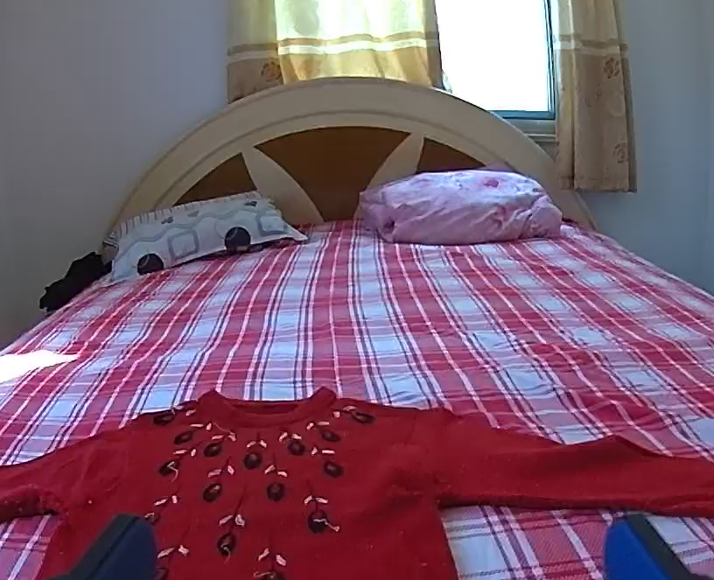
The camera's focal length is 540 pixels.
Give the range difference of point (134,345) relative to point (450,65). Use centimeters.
Approximately -105.0 cm.
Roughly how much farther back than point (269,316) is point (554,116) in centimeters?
100.7 cm behind.
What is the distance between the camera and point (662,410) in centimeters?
I'd estimate 56.1 cm.
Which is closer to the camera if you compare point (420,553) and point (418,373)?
Point (420,553), by the look of it.
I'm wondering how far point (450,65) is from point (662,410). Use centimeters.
I get 178.3 cm.
